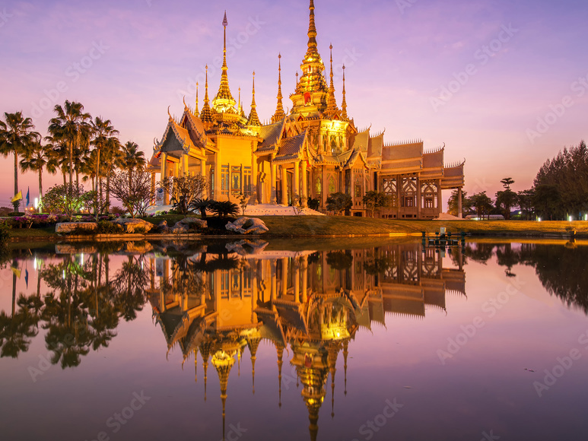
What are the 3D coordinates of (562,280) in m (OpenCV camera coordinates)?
(6.41, 1.44, 10.77)

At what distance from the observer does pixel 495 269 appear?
13.4 meters

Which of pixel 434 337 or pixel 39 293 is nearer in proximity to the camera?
pixel 434 337

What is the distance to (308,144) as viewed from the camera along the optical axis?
144 ft

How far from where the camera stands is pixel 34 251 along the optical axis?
57.8 ft

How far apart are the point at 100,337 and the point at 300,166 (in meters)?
38.6

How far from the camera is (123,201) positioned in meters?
31.5

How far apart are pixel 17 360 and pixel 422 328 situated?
16.4ft

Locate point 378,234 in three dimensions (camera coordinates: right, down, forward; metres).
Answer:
(7.17, 1.18, 37.30)

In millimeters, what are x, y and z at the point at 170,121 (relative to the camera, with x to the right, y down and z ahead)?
(-10770, -8629, 36344)

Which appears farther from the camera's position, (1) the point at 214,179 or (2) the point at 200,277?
(1) the point at 214,179

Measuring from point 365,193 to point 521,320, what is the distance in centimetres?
4334

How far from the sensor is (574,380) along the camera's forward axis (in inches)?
164

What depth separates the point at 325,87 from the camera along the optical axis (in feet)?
184

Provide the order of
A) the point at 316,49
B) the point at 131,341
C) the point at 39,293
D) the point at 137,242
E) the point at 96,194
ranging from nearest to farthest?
the point at 131,341 → the point at 39,293 → the point at 137,242 → the point at 96,194 → the point at 316,49

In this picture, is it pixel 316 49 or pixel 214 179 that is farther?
pixel 316 49

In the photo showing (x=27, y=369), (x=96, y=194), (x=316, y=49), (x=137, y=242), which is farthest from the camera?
(x=316, y=49)

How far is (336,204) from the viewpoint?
45.7 metres

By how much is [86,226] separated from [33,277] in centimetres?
1777

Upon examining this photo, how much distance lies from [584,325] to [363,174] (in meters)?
44.6

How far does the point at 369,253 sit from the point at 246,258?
579 centimetres

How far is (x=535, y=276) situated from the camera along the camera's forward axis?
38.6 ft

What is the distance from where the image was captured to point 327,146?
2035 inches
